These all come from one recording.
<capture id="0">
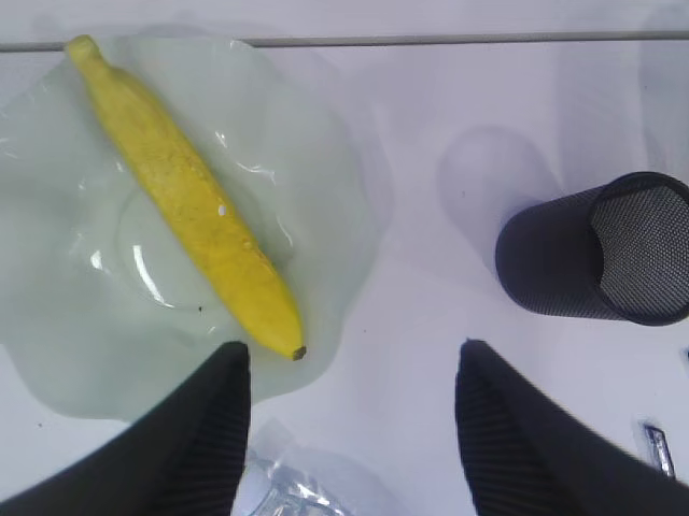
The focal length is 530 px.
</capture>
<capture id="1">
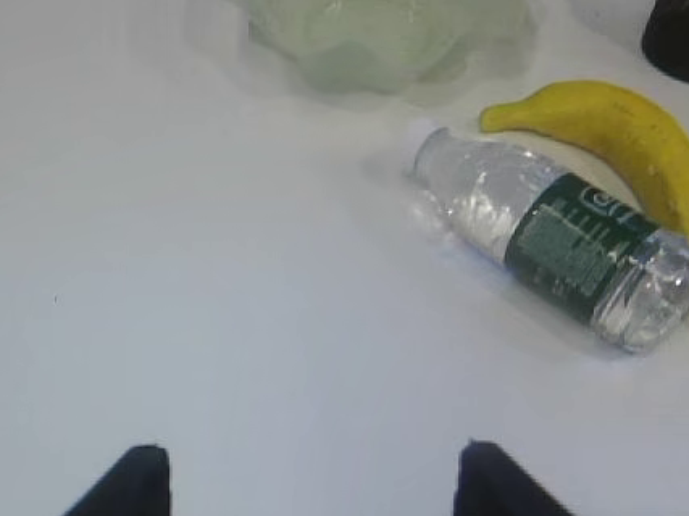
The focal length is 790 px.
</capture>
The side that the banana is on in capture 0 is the left.
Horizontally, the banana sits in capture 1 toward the right.
